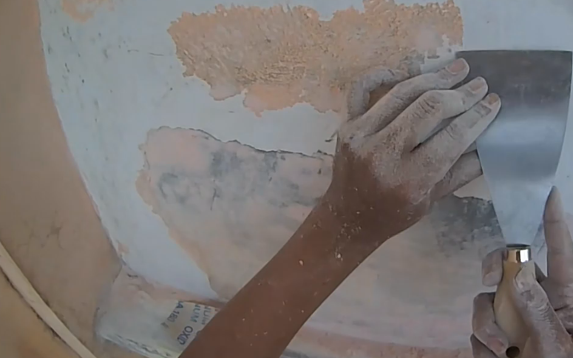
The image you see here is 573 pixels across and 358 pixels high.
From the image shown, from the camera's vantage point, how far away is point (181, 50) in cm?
26.4

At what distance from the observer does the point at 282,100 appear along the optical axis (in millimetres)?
264

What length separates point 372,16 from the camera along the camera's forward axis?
0.207m

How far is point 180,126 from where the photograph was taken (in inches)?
12.33

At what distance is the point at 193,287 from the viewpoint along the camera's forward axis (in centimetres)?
48.0

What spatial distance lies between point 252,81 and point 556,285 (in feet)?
0.801

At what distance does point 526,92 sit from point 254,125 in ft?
0.636

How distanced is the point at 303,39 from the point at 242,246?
226mm

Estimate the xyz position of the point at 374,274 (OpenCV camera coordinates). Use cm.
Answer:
(8.4, 9.4, 35.0)

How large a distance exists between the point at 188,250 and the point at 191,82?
0.217 meters

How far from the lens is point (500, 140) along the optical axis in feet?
0.624

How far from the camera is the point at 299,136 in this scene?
0.278 meters

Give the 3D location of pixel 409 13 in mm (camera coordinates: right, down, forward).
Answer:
(68, -99, 197)

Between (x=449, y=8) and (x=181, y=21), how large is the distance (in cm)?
18.3

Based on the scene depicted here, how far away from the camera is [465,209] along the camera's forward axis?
26.8 cm

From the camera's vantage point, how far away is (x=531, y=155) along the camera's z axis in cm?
18.1

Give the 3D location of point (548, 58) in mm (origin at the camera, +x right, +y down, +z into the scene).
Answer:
(150, -74, 173)

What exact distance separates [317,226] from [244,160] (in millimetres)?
93
